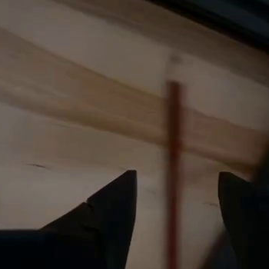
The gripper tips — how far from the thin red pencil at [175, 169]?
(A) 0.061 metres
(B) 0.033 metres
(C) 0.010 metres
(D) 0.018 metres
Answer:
(B)
